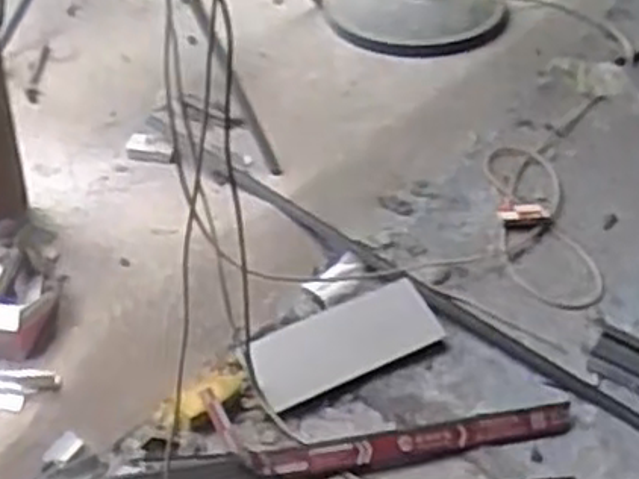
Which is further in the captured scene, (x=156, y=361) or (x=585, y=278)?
(x=585, y=278)

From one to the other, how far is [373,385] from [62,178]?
751 mm

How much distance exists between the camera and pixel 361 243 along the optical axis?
1.879 meters

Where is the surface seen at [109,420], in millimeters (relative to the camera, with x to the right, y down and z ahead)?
(-329, 284, 1560)

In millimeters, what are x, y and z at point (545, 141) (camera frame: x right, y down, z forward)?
(483, -208, 2175)

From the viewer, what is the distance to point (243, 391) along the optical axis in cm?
162.9

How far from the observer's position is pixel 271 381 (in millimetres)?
1645

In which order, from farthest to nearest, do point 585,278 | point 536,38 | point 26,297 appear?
point 536,38 > point 585,278 > point 26,297

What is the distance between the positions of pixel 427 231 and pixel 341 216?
177 millimetres

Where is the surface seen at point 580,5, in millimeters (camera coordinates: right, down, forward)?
(671, -601, 2632)

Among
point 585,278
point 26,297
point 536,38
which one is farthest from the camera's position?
point 536,38

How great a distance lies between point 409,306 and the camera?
177.7 cm

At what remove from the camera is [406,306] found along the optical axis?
1778mm

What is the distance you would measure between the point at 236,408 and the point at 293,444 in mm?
108

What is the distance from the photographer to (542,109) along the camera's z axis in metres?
2.318

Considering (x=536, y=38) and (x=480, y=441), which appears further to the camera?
(x=536, y=38)

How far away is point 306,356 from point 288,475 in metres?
0.210

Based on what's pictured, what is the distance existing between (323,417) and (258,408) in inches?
4.19

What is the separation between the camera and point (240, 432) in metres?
1.596

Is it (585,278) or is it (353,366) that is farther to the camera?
(585,278)

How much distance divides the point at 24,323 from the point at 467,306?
0.767m

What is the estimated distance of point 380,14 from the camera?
2361 mm

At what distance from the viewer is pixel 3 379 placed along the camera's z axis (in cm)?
155.7
